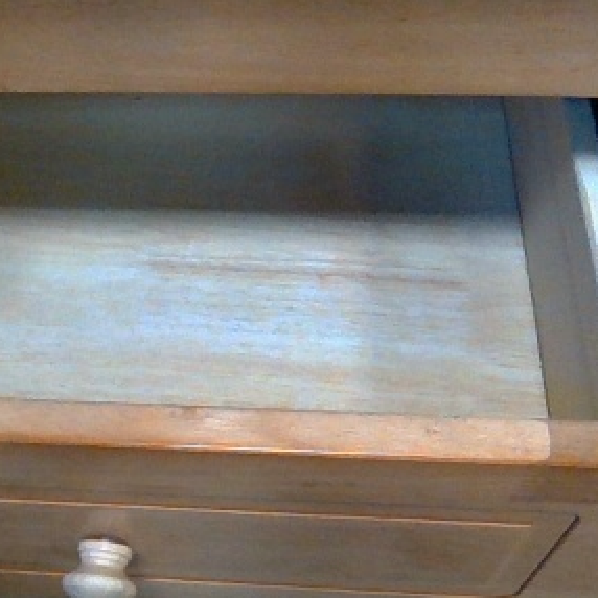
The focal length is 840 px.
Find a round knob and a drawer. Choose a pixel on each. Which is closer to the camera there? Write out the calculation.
Round knob: at (97, 582), depth ≈ 26.6 cm
Drawer: at (306, 350), depth ≈ 35.9 cm
Comparison: 26.6 < 35.9
Closer: round knob
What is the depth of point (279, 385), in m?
0.352
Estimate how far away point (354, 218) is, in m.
0.394
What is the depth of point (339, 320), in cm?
36.6
